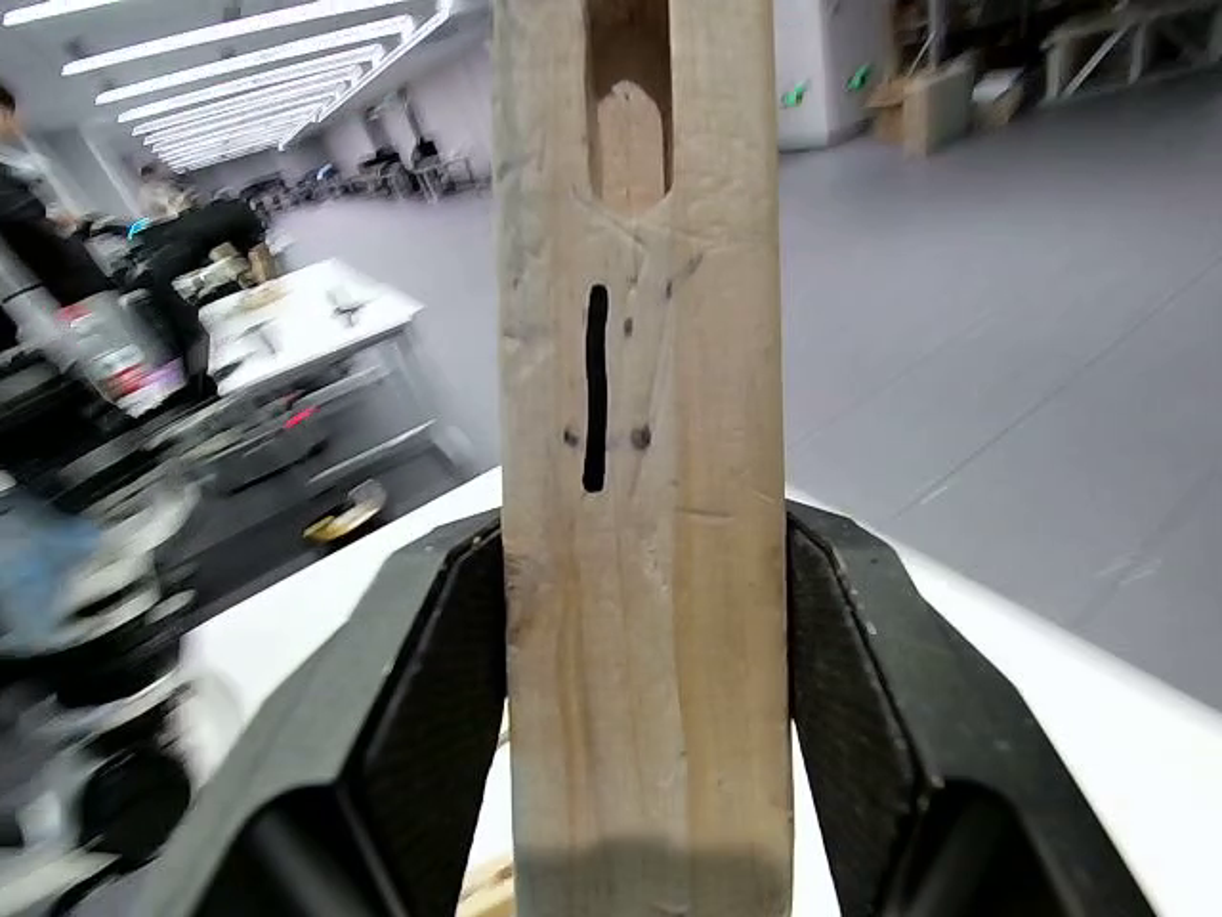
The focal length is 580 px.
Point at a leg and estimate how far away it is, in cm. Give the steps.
Position in the image: (638, 384)
Edge pixels: (502, 461), (784, 454)
Size in pixels = √((784 − 502)² + (461 − 454)²) = 282 px
Real size ≈ 3.9 cm
Depth = focal length × real size / size in pixels = 580 × 3.9 / 282 = 8.0 cm
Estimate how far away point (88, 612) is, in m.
0.304
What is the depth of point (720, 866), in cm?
8.1
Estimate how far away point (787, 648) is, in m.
0.083
